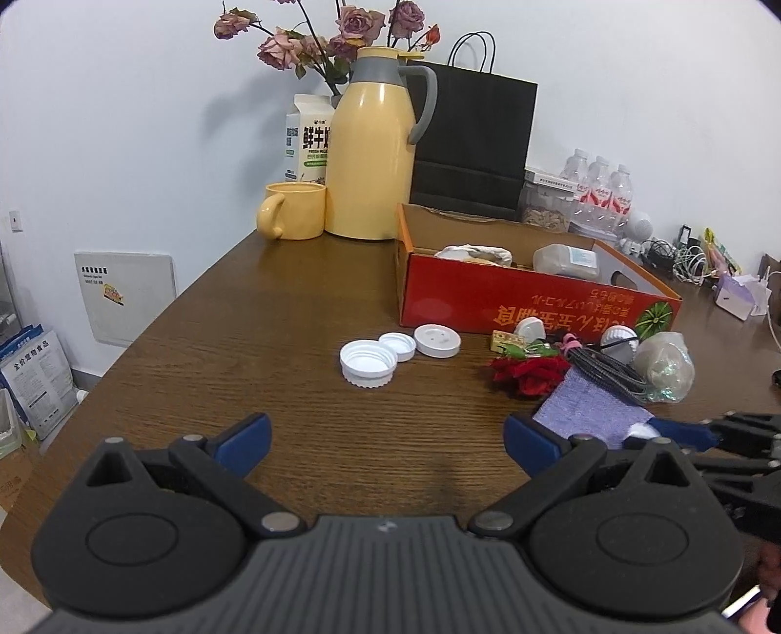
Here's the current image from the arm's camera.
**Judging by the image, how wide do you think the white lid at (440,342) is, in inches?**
About 1.6in.

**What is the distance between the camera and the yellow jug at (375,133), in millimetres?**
About 480mm.

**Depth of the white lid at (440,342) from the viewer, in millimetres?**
About 306mm.

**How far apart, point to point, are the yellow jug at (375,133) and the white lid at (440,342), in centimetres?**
About 34.8cm.

